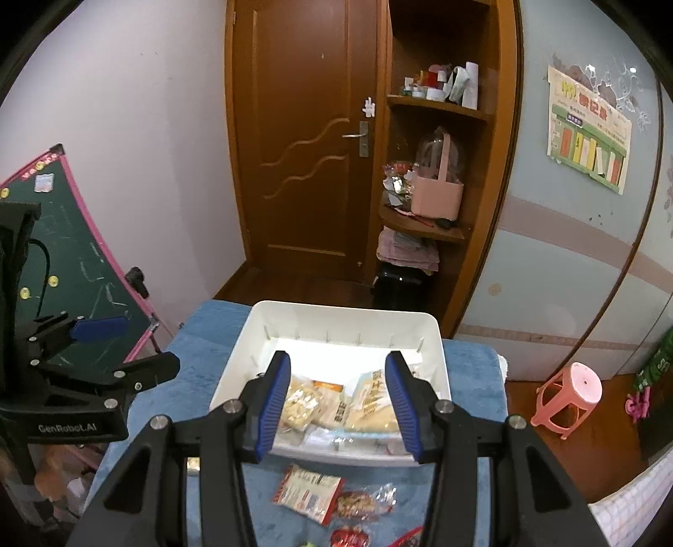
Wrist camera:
| nearer of the point at (295, 276) and the point at (336, 139) | point at (336, 139) |
| nearer of the point at (283, 256) and the point at (471, 372) | point at (471, 372) |
| nearer of the point at (317, 477) and the point at (364, 181) | point at (317, 477) |
